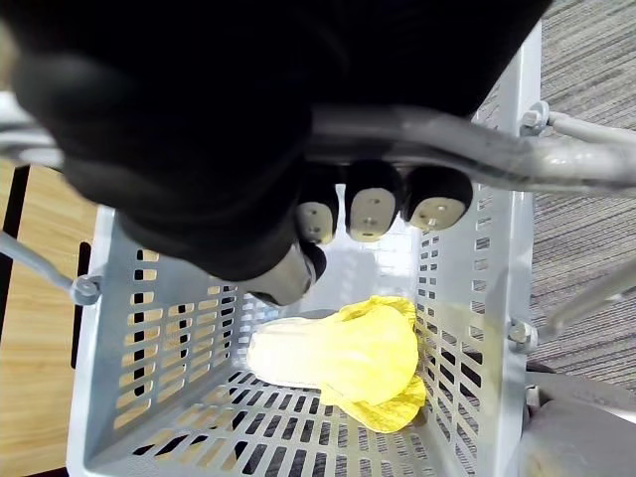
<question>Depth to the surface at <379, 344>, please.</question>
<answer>roughly 289 mm</answer>
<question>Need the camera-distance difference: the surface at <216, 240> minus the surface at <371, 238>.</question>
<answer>roughly -34 mm</answer>
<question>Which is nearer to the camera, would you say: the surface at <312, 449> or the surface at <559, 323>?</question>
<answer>the surface at <559, 323></answer>
